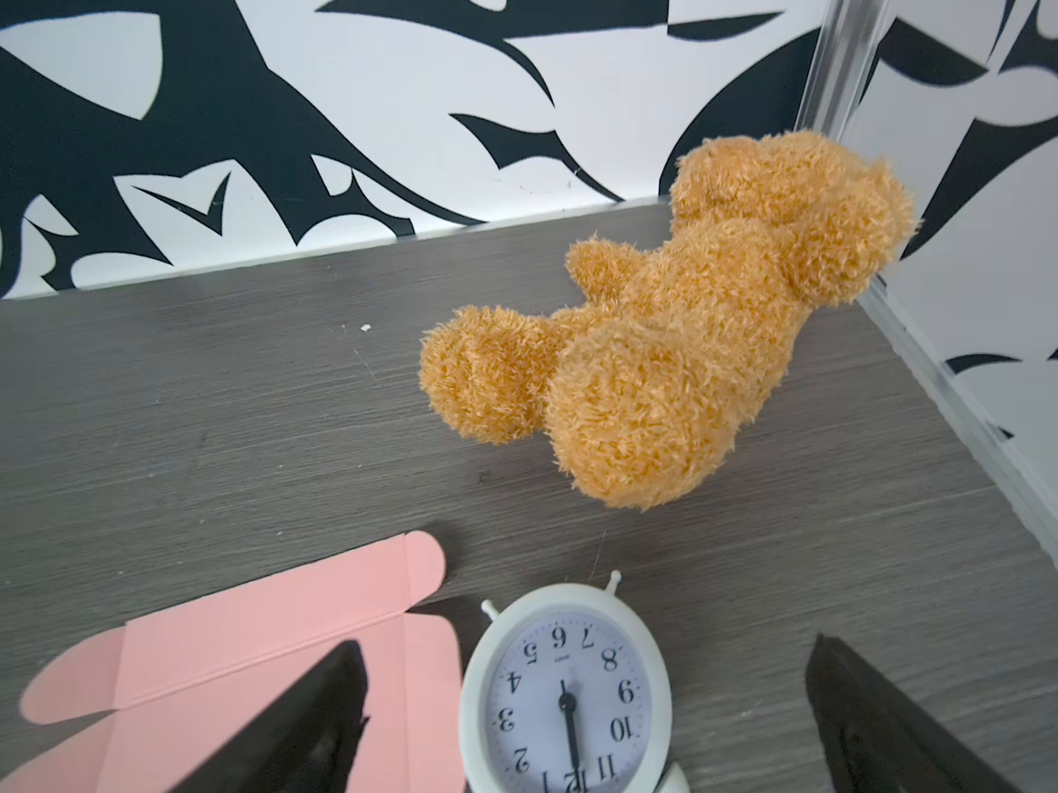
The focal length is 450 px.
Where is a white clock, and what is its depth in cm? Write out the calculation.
Position in the image: (563, 708)
Opposite edges: (459, 722), (668, 683)
Span in pixels = √((668 − 459)² + (722 − 683)²) = 213 px
Actual span ≈ 8.3 cm
Distance from the camera = focal length × actual span ÷ span in pixels = 450 × 8.3 ÷ 213 = 17.5 cm
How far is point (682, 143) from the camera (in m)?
0.464
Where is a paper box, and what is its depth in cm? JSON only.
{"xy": [194, 666], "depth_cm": 23.2}
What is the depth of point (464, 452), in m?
0.299
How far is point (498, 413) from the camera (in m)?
0.242
